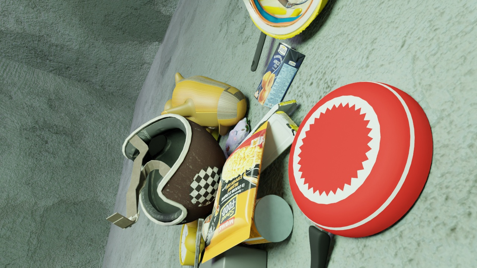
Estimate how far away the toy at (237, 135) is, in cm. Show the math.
Edges: (249, 122), (224, 151)
Real span across the view ≈ 9.2 cm
Span in the image = √((249 - 224)² + (151 - 122)²) = 38 px
Focal length ≈ 340 px
Depth = focal length · real span / span in the image = 340 · 9.2 / 38 = 82.3 cm
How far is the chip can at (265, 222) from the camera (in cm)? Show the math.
Edges: (243, 242), (287, 202)
Real span across the view ≈ 11.0 cm
Span in the image = √((287 - 243)² + (242 - 202)²) = 59 px
Depth = focal length · real span / span in the image = 340 · 11.0 / 59 = 63.4 cm
